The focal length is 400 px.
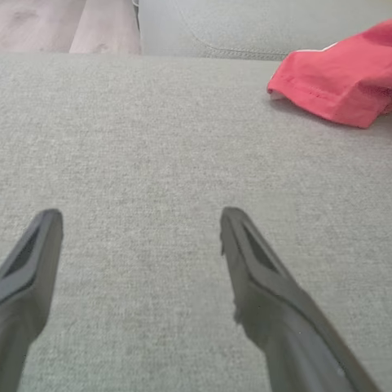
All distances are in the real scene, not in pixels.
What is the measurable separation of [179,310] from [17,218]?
89mm

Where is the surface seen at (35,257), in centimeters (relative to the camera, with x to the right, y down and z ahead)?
(-3.4, 1.3, 8.2)

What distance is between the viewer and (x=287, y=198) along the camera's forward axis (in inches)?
8.72

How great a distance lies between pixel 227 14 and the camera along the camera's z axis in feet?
2.19

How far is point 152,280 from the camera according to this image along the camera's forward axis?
17.0 centimetres

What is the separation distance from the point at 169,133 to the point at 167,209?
0.07 m

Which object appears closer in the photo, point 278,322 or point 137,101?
point 278,322

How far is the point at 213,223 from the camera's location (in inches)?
7.89

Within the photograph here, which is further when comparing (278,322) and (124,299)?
(124,299)

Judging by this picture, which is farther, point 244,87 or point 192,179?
point 244,87

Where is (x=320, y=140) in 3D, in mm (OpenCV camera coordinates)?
(80, -36, 273)

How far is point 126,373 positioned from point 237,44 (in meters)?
0.55

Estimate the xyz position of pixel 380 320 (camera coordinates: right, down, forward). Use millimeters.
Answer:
(75, 51, 174)

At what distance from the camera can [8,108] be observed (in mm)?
266

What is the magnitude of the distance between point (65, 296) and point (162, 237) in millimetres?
53

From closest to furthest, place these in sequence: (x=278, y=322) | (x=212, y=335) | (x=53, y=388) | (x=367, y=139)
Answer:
(x=278, y=322)
(x=53, y=388)
(x=212, y=335)
(x=367, y=139)

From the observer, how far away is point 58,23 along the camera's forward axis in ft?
5.62

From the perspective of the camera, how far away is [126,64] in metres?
0.36

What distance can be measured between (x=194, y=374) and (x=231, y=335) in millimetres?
21

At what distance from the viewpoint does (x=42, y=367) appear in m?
0.14

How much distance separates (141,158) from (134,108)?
64 millimetres

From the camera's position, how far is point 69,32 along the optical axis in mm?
1616

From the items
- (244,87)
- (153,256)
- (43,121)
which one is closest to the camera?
(153,256)
